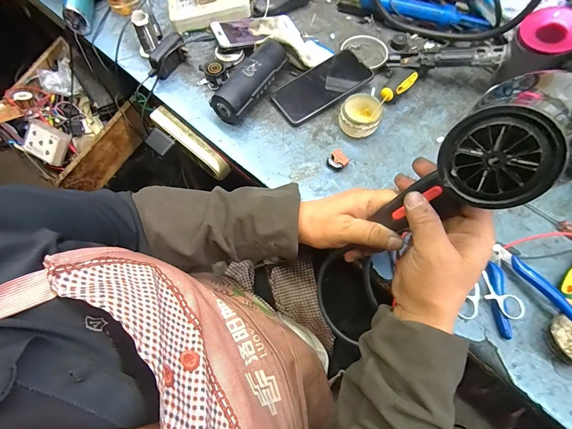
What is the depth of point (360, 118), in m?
0.456
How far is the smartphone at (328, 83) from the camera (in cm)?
50.5
